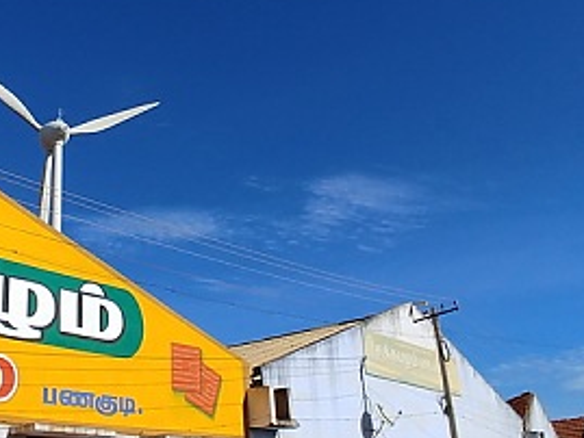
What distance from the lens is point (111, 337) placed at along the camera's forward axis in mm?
13723

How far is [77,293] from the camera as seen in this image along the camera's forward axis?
44.4 ft

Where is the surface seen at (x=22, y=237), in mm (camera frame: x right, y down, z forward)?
(-4815, 350, 13004)

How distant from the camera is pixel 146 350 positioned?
46.7 feet

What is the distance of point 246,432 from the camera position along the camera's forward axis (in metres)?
15.5

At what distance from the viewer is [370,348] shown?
65.8ft

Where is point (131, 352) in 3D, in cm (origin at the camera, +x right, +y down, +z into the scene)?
(-310, 258, 1393)

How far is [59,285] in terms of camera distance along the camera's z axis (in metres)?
13.3

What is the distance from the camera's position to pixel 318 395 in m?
17.7

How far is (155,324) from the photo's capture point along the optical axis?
14642 millimetres

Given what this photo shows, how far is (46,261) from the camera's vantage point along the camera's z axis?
43.5 feet
